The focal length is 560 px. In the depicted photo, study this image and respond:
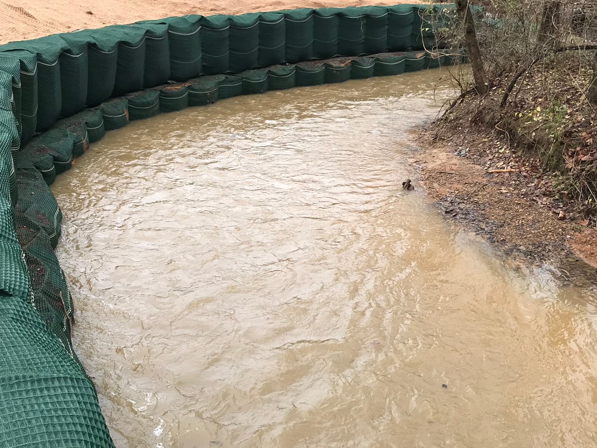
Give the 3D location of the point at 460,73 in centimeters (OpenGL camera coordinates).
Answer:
(240, 224, -843)

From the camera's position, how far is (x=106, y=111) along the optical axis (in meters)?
7.98

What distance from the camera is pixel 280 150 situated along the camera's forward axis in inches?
292

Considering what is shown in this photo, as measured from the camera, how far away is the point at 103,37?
7.90 m

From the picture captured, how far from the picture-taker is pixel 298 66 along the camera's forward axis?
10769 mm

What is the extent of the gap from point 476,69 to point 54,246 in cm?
609

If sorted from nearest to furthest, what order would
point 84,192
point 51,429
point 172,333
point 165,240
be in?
1. point 51,429
2. point 172,333
3. point 165,240
4. point 84,192

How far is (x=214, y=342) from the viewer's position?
12.8 ft

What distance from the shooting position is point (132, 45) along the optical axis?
8249 mm

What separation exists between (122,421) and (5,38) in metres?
6.61

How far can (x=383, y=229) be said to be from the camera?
544 cm

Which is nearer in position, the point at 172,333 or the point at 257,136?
the point at 172,333

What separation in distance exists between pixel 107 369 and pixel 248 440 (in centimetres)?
112

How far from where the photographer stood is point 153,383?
3534 mm

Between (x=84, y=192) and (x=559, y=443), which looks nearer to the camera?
(x=559, y=443)

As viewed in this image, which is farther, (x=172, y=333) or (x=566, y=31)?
(x=566, y=31)

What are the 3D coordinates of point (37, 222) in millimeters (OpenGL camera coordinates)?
(-2187, 13, -4579)

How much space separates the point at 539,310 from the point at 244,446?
2482 millimetres

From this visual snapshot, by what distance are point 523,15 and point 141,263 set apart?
20.5ft

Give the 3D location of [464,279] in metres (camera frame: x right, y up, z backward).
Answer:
(1.36, -0.46, -4.67)

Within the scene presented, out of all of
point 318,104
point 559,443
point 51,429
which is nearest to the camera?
point 51,429

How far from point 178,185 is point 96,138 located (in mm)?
2076

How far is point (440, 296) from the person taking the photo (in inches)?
176
